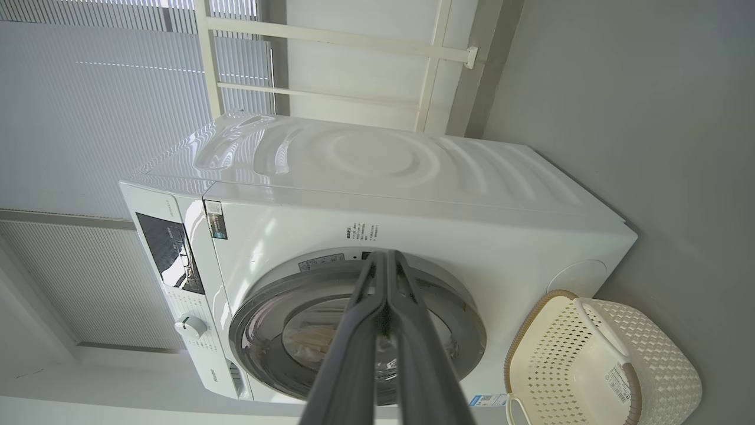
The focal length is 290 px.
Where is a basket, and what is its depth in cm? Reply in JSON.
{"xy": [596, 359], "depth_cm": 54.5}
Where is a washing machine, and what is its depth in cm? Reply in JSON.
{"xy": [412, 195], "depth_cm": 46.8}
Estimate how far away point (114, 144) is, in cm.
141.8
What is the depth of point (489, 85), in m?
1.034
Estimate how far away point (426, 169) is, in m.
0.573
